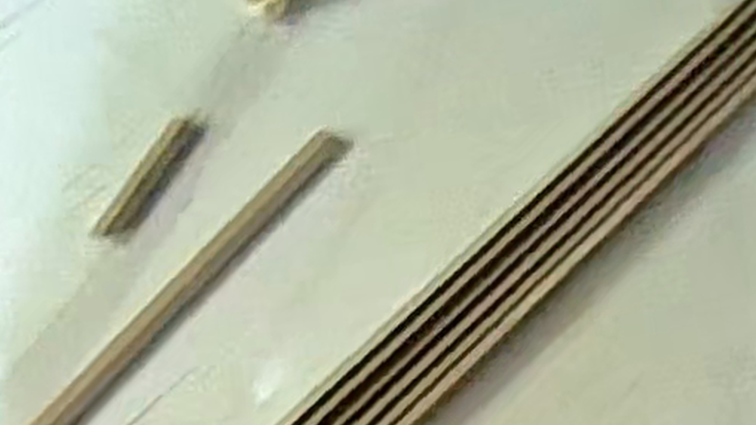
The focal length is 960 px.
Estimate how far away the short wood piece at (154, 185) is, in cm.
62.6
